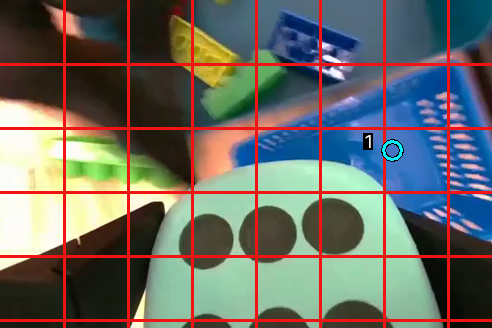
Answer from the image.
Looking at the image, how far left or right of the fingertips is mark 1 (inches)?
4.1 inches right
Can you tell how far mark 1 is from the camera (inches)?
9.2 inches
